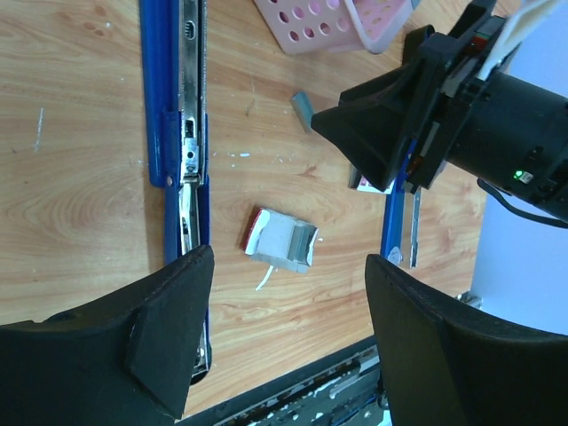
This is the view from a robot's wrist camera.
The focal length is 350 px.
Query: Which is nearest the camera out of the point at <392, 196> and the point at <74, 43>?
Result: the point at <74, 43>
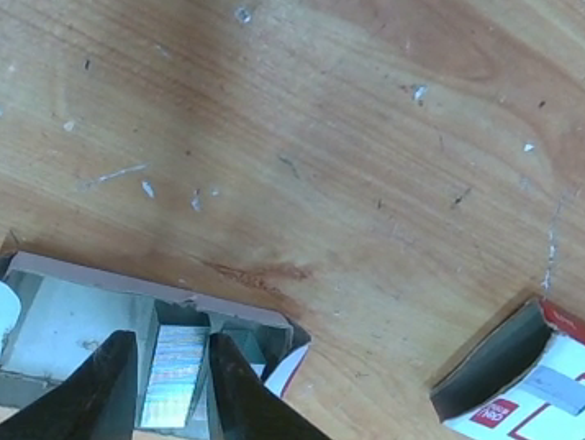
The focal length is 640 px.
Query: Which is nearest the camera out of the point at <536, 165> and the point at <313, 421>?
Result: the point at <536, 165>
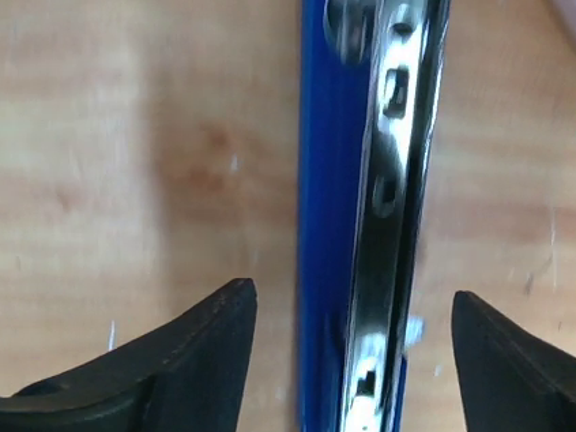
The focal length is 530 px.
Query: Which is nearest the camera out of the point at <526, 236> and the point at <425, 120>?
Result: the point at <425, 120>
